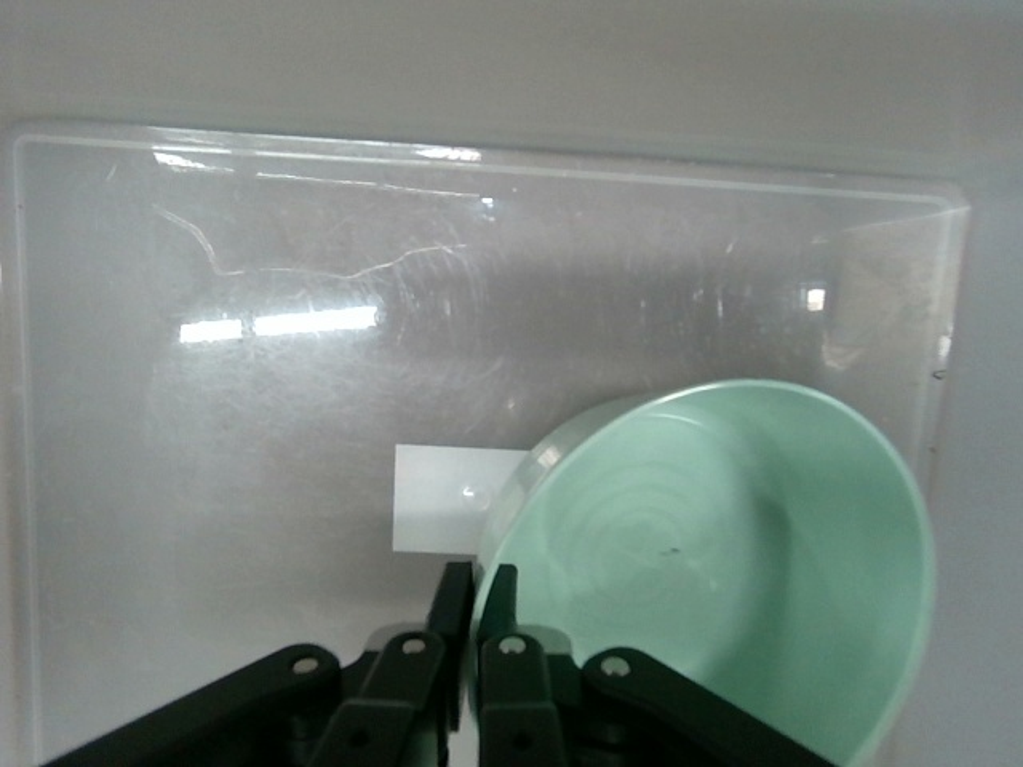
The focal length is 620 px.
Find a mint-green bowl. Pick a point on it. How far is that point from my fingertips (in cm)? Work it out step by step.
Where the fingertips would meet: pixel (477, 624), depth ≈ 16.4 cm
Mint-green bowl: pixel (732, 531), depth ≈ 20.5 cm
Forward = object depth − fingertip depth = 20.5 − 16.4 = 4.1 cm
Right of the fingertips ≈ 8.2 cm
Down from the fingertips ≈ -1.5 cm
Straight-line distance = √(forward² + right² + down²) = √(4.1² + 8.2² + (-1.5)²) = 9.3 cm
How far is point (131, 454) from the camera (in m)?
0.199
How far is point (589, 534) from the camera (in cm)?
20.1
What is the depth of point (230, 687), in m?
0.105
